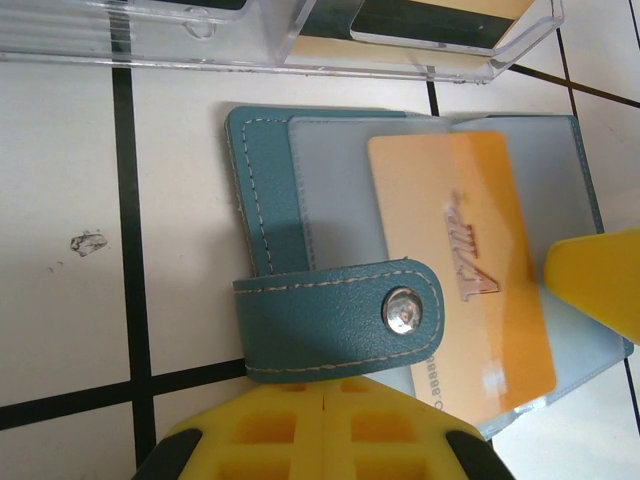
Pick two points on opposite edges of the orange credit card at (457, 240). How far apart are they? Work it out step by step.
True size ~ 8.5 cm
Edges: (436, 135), (492, 417)
Size in pixels = sqrt((492 - 436)**2 + (417 - 135)**2) = 288 px
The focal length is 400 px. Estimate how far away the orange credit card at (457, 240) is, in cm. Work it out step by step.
Distance from the camera = focal length * true size / size in pixels = 400 * 8.5 / 288 = 11.8 cm
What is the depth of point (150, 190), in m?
0.086
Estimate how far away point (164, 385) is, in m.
0.081
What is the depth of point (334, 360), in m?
0.074
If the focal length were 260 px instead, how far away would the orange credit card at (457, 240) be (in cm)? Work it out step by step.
Distance from the camera = focal length * true size / size in pixels = 260 * 8.5 / 288 = 7.7 cm
